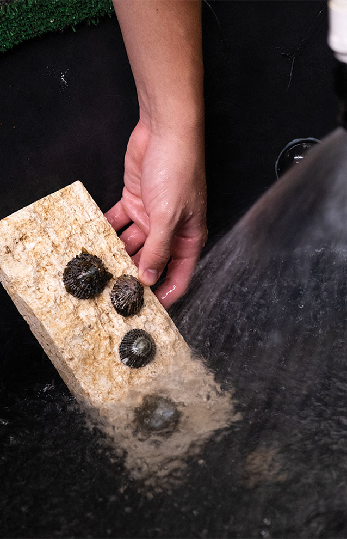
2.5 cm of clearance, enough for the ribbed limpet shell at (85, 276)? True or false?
false

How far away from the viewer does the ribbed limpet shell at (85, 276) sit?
62.4 cm

